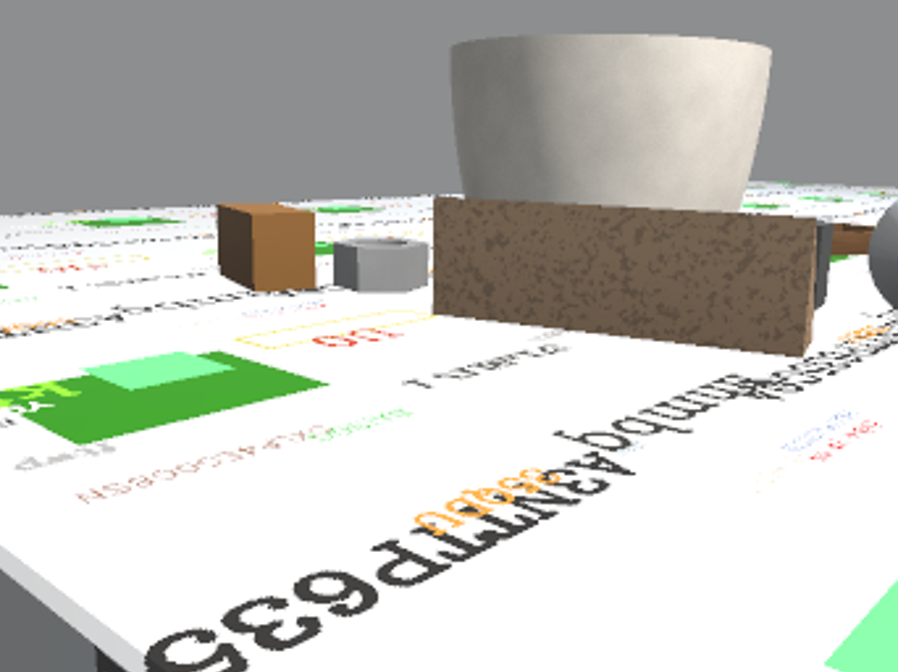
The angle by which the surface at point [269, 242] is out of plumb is 0°.
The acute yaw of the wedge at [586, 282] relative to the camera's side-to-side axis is 28°.
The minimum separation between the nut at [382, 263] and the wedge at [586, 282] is 3.5 centimetres.
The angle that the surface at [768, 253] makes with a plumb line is 0°.
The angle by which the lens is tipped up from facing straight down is 77°.
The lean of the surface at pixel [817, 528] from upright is 90°.
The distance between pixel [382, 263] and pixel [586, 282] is 11.2 centimetres.
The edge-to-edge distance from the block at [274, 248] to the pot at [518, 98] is 8.2 centimetres.
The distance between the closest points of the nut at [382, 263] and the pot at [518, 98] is 3.5 centimetres.
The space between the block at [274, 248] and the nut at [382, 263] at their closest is 1.0 centimetres.
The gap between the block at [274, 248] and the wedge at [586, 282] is 7.5 centimetres.
